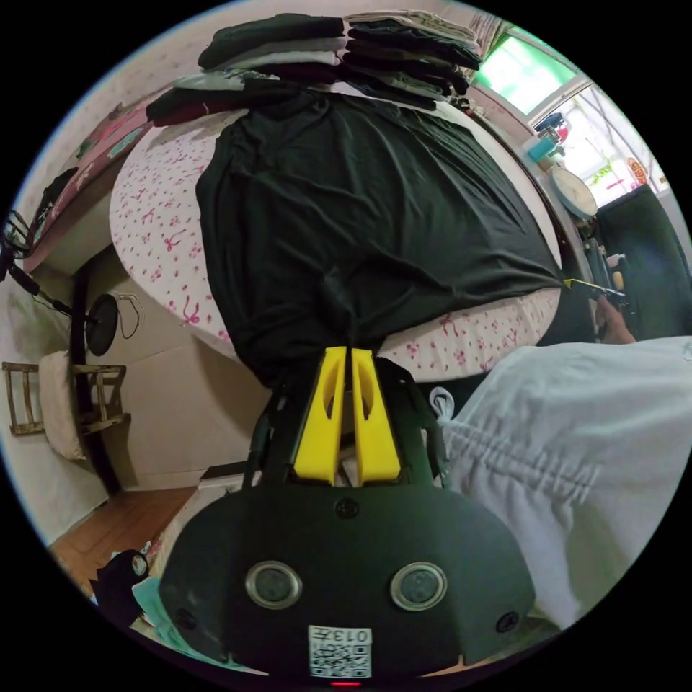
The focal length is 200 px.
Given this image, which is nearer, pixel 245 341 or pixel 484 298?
pixel 245 341

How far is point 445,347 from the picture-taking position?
0.722ft

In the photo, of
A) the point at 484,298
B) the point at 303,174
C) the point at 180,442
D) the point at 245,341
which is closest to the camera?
the point at 245,341

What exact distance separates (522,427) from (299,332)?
216 millimetres

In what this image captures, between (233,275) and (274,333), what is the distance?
0.074 metres

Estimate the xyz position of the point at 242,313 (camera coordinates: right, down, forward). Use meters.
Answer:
(-0.100, -0.033, 0.173)

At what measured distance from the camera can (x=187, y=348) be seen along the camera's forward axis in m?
0.794

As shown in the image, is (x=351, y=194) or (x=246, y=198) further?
(x=351, y=194)

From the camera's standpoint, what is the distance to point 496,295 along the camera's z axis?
24.9 centimetres

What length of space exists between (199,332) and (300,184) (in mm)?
213

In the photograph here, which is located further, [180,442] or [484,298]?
[180,442]

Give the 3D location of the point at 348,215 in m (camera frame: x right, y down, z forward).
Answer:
(-0.001, -0.158, 0.209)

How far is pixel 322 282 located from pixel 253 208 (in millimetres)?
128

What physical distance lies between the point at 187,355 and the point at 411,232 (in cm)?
104.3

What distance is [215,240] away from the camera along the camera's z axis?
17.2 centimetres

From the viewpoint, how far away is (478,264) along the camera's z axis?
0.248m

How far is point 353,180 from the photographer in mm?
217

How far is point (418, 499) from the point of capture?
4.6 centimetres

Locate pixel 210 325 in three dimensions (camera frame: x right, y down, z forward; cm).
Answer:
(-13.5, -2.3, 16.9)

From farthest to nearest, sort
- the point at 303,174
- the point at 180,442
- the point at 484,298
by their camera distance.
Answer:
1. the point at 180,442
2. the point at 484,298
3. the point at 303,174

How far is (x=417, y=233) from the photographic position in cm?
22.8

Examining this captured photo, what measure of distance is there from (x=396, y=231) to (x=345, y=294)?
4.43 inches

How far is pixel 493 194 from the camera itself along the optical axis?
299 millimetres
